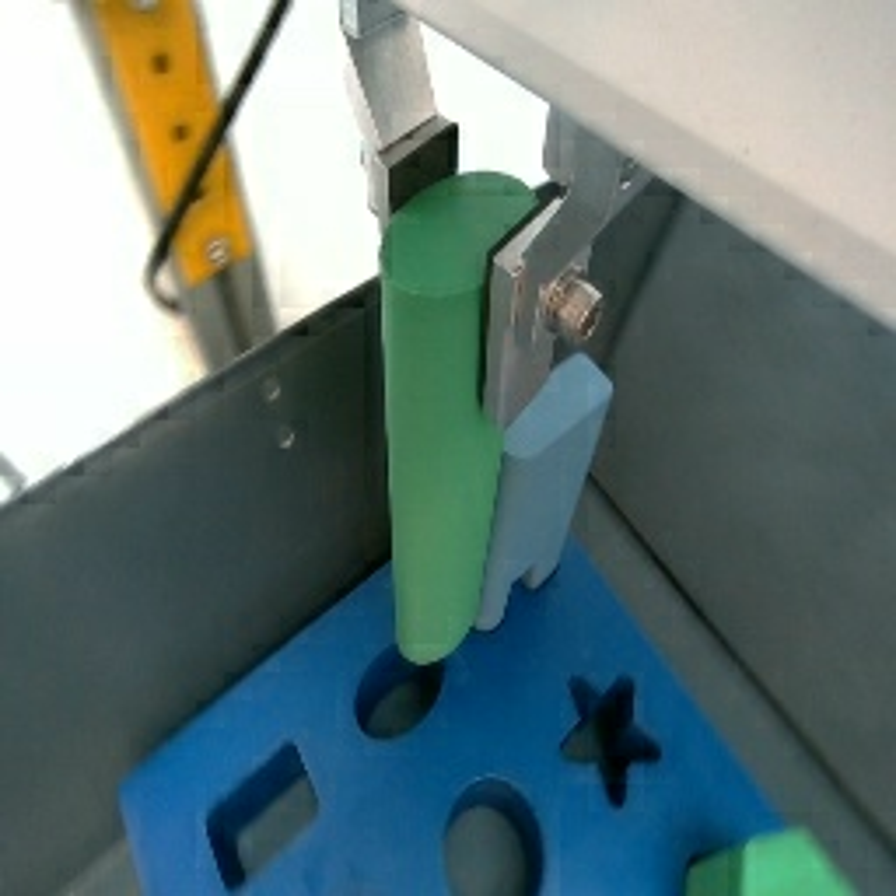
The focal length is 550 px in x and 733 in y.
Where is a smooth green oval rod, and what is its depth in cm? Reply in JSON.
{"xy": [435, 260], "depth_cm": 12.4}
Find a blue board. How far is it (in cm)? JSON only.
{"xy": [502, 715], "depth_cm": 25.4}
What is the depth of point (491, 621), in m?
0.27
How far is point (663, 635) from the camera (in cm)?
32.5
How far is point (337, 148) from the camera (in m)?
0.50
